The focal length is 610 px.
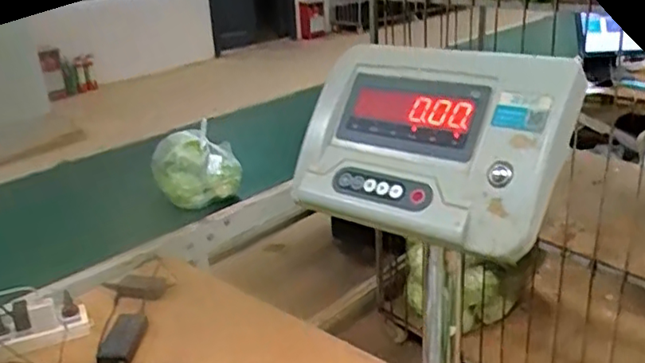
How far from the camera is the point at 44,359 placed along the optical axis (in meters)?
1.12

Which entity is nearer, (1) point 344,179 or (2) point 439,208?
(2) point 439,208

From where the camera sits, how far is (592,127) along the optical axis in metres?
2.60

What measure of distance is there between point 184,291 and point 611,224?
1023 mm

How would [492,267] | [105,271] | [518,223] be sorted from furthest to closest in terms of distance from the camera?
1. [492,267]
2. [105,271]
3. [518,223]

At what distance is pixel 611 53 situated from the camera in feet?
8.46

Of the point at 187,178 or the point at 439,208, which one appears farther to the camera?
the point at 187,178

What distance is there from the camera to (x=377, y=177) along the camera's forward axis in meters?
0.50

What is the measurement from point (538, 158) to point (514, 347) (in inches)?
62.39

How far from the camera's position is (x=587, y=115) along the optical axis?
8.605 feet

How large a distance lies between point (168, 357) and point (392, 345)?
1189mm

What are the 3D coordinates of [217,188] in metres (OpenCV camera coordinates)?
(-0.285, 0.018, 1.671)

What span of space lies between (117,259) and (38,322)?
0.857ft

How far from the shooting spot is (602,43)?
2637mm

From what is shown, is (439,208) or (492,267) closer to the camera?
(439,208)

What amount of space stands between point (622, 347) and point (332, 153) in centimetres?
137.1

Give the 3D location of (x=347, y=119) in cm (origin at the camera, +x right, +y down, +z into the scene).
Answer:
(2.2, -5.5, 54.7)

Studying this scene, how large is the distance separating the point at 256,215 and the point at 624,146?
5.713ft

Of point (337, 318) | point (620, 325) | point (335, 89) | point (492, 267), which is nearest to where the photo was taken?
point (335, 89)

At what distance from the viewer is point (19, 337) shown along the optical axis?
1153mm

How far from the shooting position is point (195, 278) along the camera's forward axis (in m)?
1.32

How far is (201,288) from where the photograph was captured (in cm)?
128.0

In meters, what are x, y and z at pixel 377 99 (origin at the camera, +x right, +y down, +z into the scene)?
(0.050, -0.074, 0.549)
